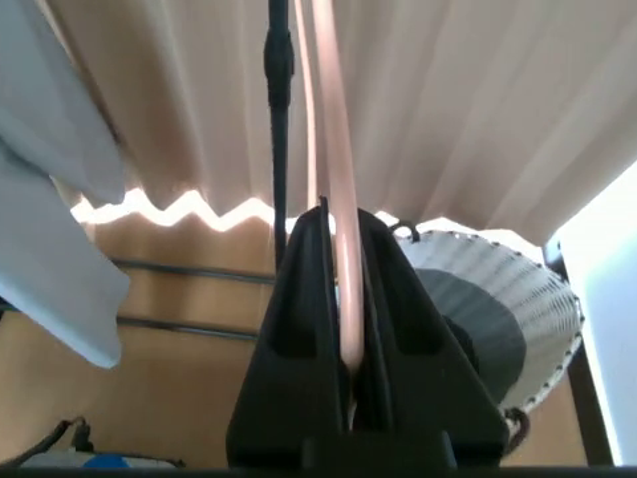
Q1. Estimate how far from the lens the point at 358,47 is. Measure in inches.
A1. About 28.9 inches

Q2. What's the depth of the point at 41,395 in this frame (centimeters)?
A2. About 94.7 centimeters

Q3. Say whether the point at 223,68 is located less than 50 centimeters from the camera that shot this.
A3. No

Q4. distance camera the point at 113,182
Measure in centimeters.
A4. About 90.2 centimeters

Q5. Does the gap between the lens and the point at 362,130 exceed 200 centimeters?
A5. No

